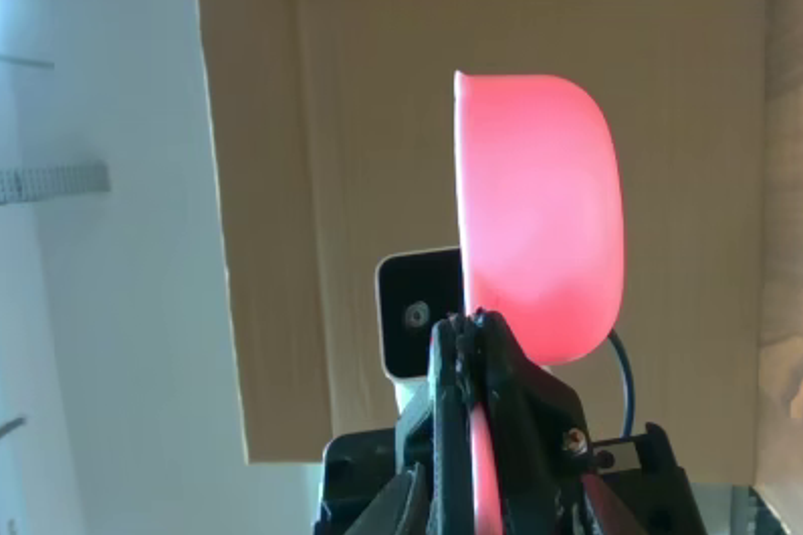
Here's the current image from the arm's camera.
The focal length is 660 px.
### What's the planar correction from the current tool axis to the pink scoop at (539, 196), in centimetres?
right by 0.8, then up by 2.5

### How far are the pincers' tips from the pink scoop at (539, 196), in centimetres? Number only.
6.9

